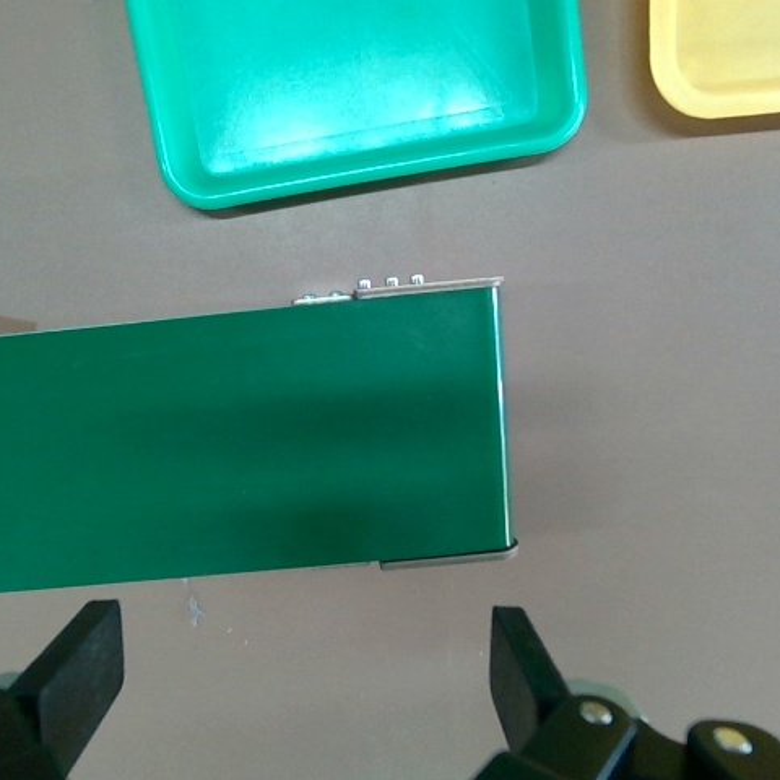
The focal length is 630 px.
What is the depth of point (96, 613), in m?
0.140
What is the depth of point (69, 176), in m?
0.393
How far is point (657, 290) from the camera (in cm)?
40.3
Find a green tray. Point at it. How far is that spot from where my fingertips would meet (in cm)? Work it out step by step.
Where the fingertips would meet: at (311, 621), depth ~ 16.4 cm
Green tray: at (278, 98), depth ~ 38.4 cm
Forward = object depth - fingertip depth = 38.4 - 16.4 = 22.0 cm
Right of the fingertips ~ -3.5 cm
Down from the fingertips ~ -24.0 cm
Straight-line distance = sqrt(forward**2 + right**2 + down**2) = sqrt(22.0**2 + (-3.5)**2 + (-24.0)**2) = 32.7 cm
